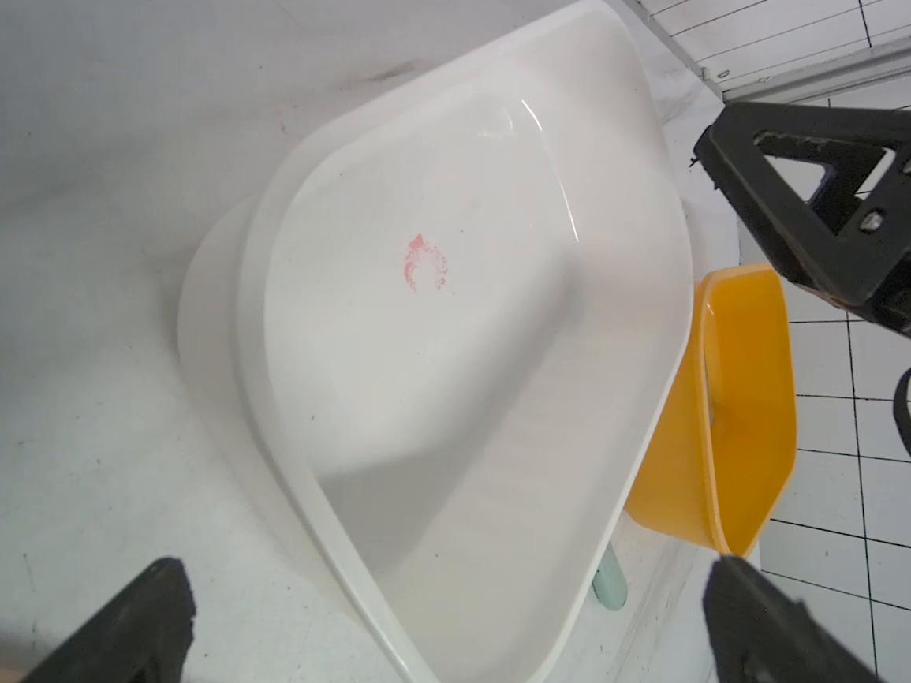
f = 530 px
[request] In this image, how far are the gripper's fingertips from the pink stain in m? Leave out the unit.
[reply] 0.140
